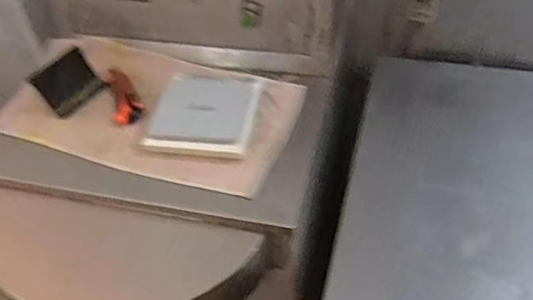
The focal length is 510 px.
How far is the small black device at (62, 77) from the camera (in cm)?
83.0
